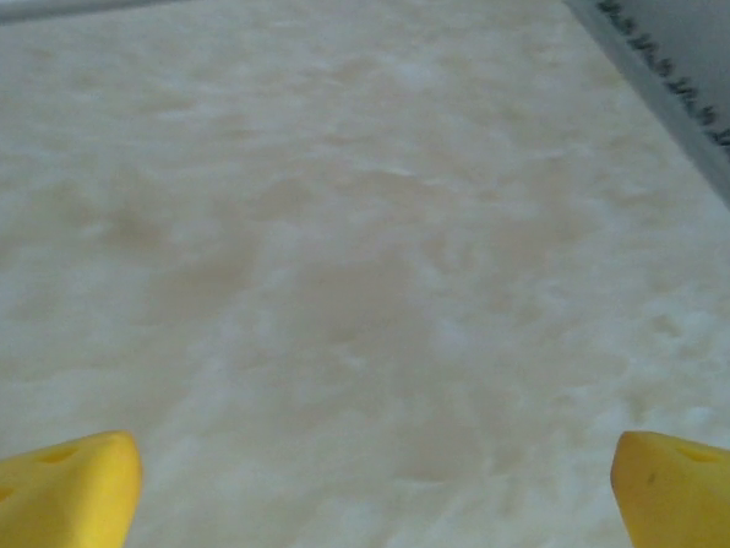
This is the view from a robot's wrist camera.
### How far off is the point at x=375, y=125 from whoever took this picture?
Around 31.1 cm

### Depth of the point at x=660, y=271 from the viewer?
Around 25.6 cm

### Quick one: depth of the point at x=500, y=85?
Around 33.4 cm

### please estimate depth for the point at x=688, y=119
Around 32.5 cm

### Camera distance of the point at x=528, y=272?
Around 25.5 cm

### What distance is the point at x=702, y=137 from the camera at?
Around 31.5 cm

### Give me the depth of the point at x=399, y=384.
Around 22.4 cm

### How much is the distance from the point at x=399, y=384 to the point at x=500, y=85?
Around 22.7 cm

